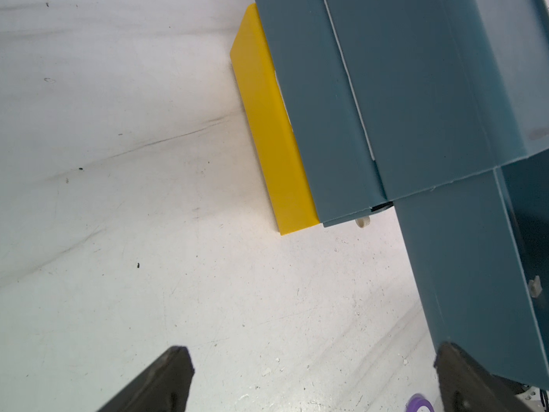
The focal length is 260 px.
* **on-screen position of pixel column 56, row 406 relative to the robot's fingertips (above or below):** Below
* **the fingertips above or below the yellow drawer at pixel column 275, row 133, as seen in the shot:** Below
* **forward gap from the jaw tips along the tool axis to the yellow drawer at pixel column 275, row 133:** 18.7 cm
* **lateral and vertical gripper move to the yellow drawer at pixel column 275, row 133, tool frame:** Left 2.6 cm / up 3.4 cm
